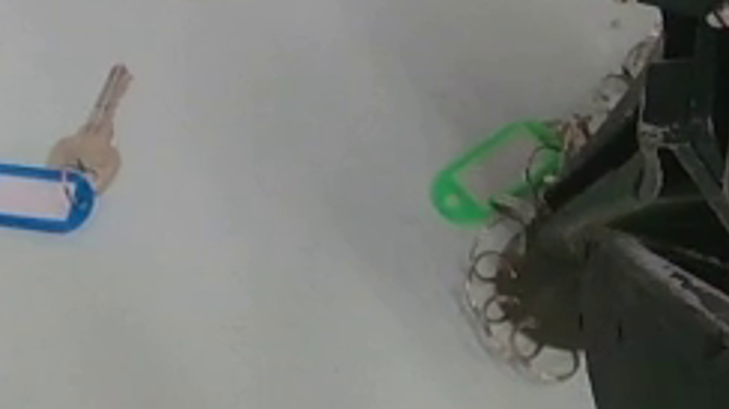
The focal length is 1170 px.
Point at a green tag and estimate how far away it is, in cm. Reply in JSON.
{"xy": [512, 165], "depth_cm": 39.7}
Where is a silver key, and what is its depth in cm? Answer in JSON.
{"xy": [88, 150], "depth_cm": 41.0}
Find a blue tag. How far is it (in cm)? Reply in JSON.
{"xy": [34, 198], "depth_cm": 40.1}
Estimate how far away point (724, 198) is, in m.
0.278
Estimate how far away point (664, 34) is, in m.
0.278
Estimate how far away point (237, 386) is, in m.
0.367
